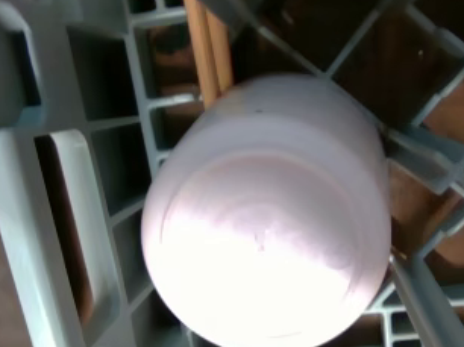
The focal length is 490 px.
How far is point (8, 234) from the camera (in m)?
0.120
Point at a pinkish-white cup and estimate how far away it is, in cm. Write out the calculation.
Location: (264, 218)
Endpoints: (189, 132), (365, 308)
Apparent size = √((365 − 189)² + (308 − 132)²) = 249 px
Real size ≈ 5.8 cm
Depth = focal length × real size / apparent size = 490 × 5.8 / 249 = 11.4 cm
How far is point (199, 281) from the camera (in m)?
0.111
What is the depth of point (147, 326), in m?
0.188
